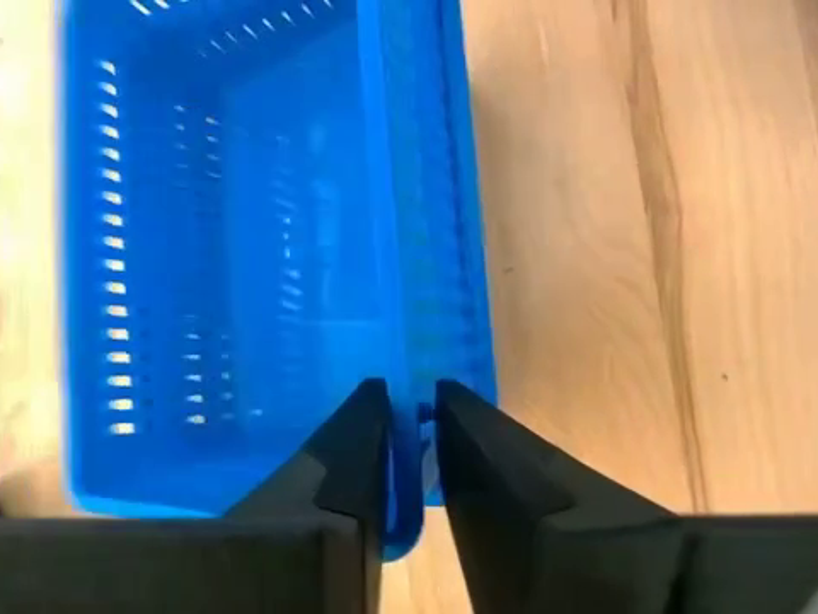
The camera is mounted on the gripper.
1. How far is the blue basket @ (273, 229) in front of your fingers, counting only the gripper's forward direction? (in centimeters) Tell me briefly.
Approx. 9.1 cm.
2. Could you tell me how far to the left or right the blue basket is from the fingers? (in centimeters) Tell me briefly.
Looks like 4.1 cm to the left.
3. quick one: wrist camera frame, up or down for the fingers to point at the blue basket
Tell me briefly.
Up from the camera's view.
